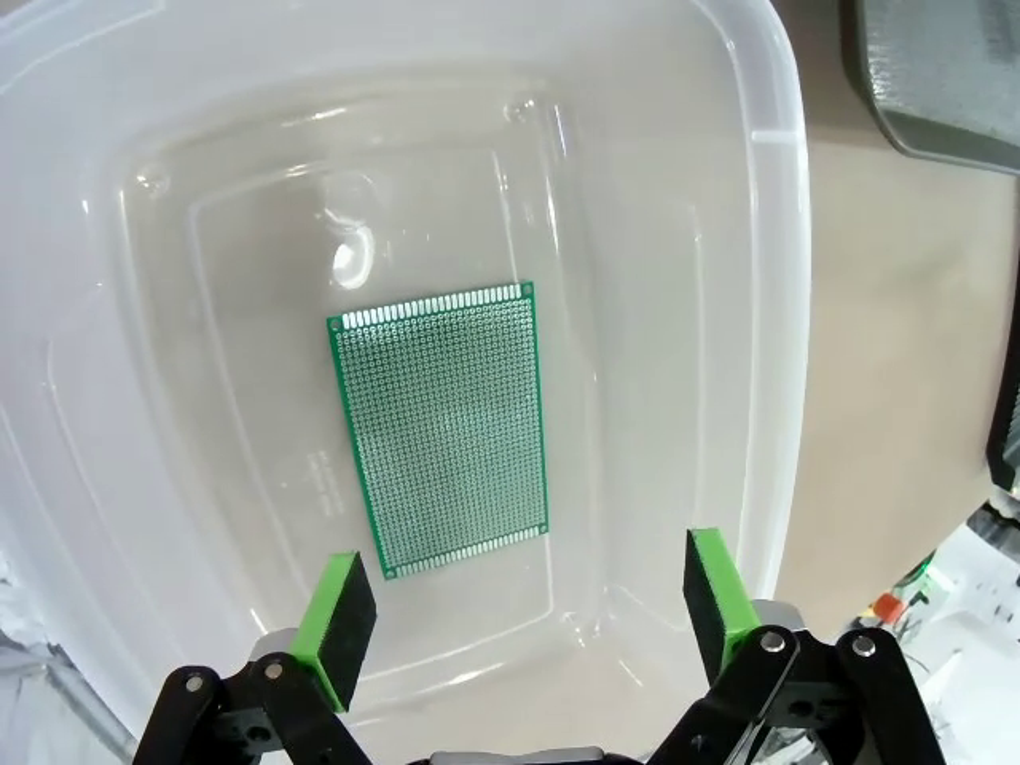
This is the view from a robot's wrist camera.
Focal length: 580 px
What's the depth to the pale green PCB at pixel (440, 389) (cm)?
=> 22.5
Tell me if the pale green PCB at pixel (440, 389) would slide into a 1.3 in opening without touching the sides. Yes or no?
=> no
